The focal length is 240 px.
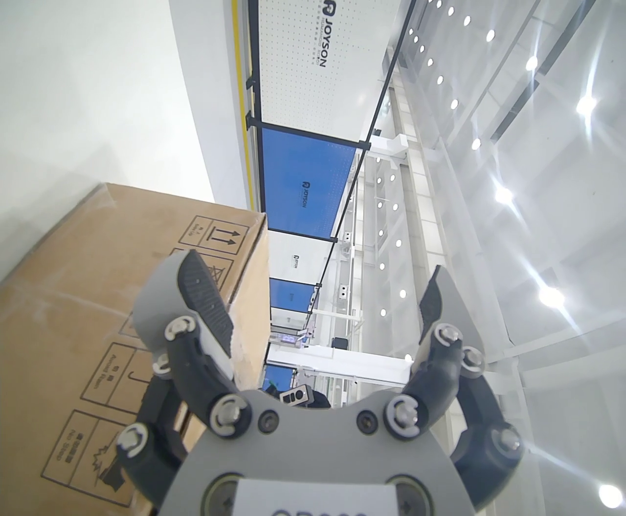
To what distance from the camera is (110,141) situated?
0.701ft

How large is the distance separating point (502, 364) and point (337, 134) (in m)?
5.775

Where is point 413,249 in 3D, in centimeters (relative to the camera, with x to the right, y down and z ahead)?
(275.8, -23.9, 689.2)

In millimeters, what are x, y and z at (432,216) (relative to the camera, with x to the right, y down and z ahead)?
(3206, -1175, 6603)

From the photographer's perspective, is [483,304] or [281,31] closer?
[281,31]

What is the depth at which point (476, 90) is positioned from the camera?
222.60 inches

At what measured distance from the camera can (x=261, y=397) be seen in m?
0.065

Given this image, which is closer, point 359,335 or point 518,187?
point 518,187

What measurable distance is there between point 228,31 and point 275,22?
0.351 m

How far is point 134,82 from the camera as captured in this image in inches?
8.72

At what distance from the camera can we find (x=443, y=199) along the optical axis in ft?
21.821

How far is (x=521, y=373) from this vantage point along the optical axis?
4.457 m

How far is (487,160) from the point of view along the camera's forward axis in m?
5.562

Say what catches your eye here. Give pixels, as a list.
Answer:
- printed box wall (98, 302)

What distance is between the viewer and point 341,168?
2387mm

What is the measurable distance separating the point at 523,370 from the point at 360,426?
20.938ft

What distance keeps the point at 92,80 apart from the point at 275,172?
247.4 cm

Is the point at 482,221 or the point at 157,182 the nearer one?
the point at 157,182
